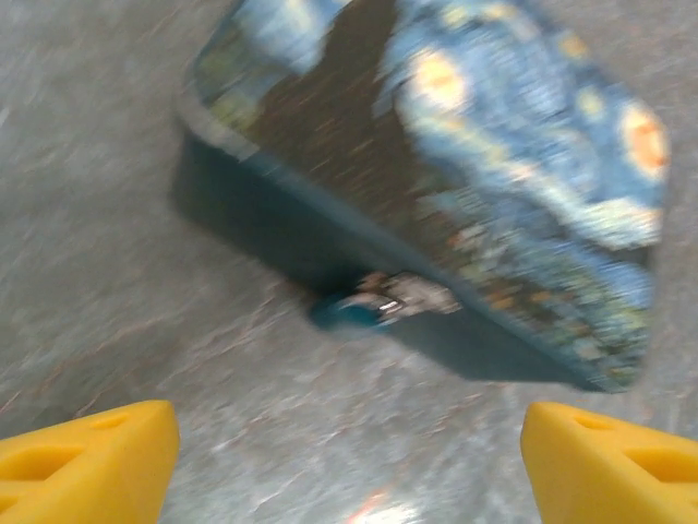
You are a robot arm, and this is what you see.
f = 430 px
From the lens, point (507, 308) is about 128 mm away.
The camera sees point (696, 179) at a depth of 351 mm.
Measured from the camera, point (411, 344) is 196 mm away.
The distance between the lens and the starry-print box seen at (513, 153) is 143 mm.
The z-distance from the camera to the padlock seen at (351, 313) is 156 mm.
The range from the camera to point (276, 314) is 174 mm.
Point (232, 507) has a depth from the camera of 152 mm.
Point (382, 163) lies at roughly 119 mm from the camera.
